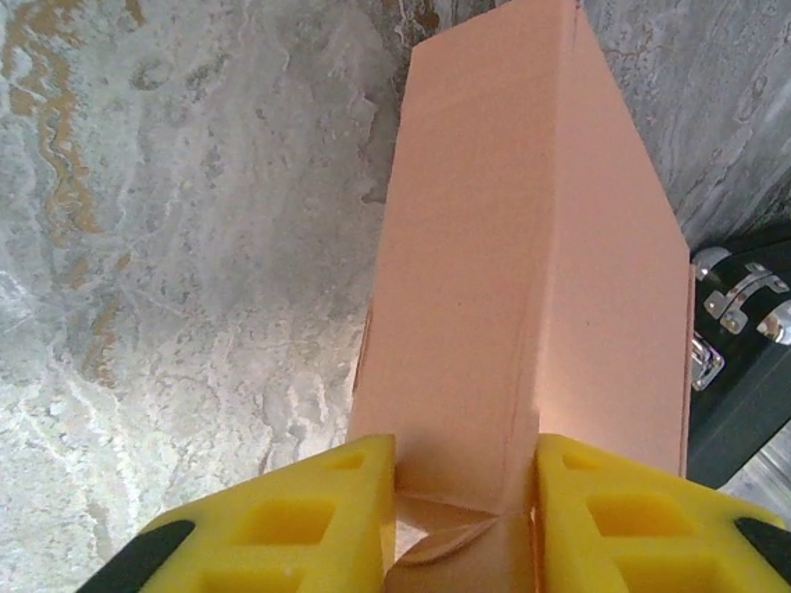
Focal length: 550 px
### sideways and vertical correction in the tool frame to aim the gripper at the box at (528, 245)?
right by 12 mm, up by 34 mm

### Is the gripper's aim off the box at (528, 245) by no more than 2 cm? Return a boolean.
false

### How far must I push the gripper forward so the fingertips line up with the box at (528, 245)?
16 mm

